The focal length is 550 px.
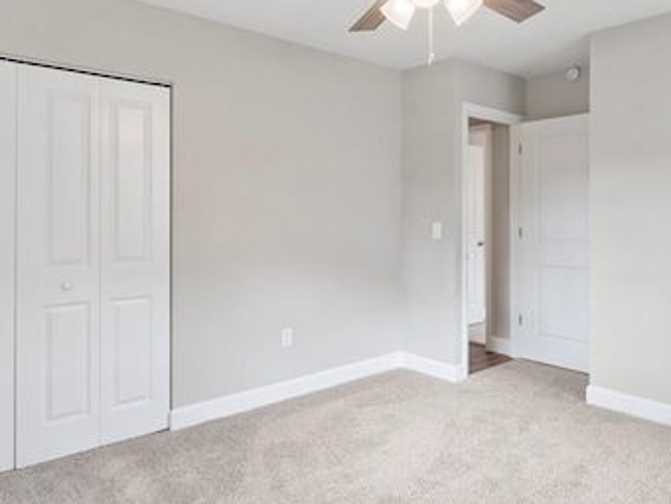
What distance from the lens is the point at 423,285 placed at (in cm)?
431

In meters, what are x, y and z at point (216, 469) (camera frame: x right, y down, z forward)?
(-0.57, 1.05, 2.78)

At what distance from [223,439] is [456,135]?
2594mm

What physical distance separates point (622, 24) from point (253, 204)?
2.55 m

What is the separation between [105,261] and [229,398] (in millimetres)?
1143

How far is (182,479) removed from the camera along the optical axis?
2.69 m

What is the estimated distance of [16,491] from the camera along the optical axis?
2.59 m

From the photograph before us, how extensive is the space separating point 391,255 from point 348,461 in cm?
192

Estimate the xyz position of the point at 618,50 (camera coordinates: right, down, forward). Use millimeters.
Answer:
(1760, -1252, 3283)

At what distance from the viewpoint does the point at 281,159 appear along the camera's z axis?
12.1 feet

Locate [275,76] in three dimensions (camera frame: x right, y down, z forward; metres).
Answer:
(-0.39, -1.17, 3.60)

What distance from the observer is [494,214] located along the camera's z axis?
498 centimetres

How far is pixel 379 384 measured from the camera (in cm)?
404

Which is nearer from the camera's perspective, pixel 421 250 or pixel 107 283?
pixel 107 283

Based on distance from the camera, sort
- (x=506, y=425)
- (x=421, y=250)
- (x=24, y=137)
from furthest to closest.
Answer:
(x=421, y=250), (x=506, y=425), (x=24, y=137)

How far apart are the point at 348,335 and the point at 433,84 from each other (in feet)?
6.64

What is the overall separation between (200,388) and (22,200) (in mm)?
1441

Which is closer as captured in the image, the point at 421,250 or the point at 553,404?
the point at 553,404

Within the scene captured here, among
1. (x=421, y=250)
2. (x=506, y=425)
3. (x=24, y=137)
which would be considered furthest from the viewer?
(x=421, y=250)

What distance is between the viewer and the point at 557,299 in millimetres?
4462

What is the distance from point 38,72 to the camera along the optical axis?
2746 millimetres

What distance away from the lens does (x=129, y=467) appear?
2.82 m

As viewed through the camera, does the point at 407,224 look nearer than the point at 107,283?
No
